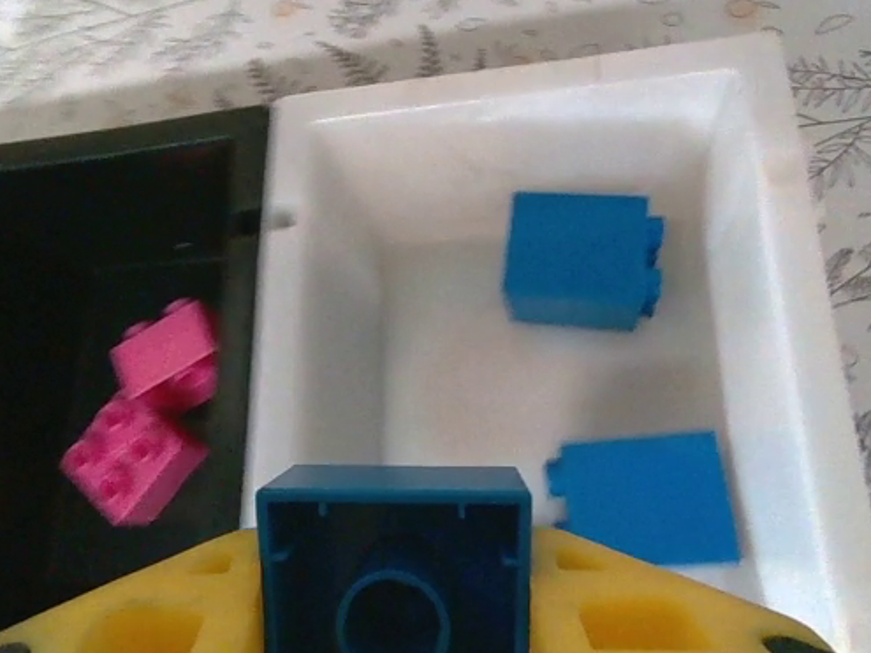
<question>In the camera view, does sliding the blue lego seen at (x=393, y=564) toward the blue brick seen at (x=648, y=497) mean moving it left or right?
A: right B: left</question>
<answer>A</answer>
<question>If the robot grabbed the magenta brick seen at (x=131, y=462) when it meant to grab the blue lego seen at (x=393, y=564), did it err to the left or right?
A: left B: right</question>
<answer>A</answer>
<question>Would sliding the magenta brick seen at (x=131, y=462) rightward in the image start closing the horizontal gap to the blue brick seen at (x=648, y=497)?
A: yes B: no</question>
<answer>A</answer>
<question>If a robot cleared objects in order of distance from the camera, farthest first, would the magenta brick seen at (x=131, y=462) be cleared before the blue lego seen at (x=393, y=564)?
A: no B: yes</question>
<answer>B</answer>
